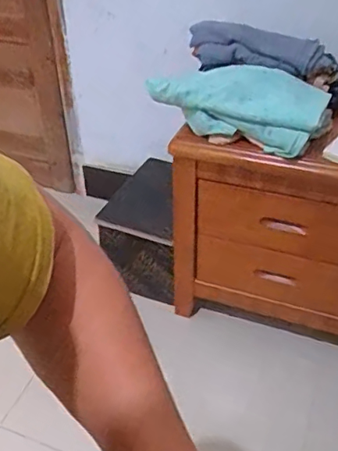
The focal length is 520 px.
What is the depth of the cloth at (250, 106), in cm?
99.8
